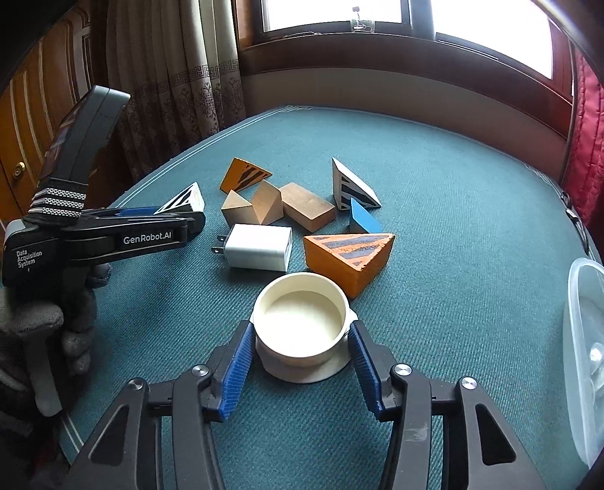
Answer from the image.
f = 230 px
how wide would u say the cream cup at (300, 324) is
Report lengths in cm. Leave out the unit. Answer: 4.9
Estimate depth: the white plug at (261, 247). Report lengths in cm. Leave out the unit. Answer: 15.2
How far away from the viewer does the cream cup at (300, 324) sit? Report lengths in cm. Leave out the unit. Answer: 12.5
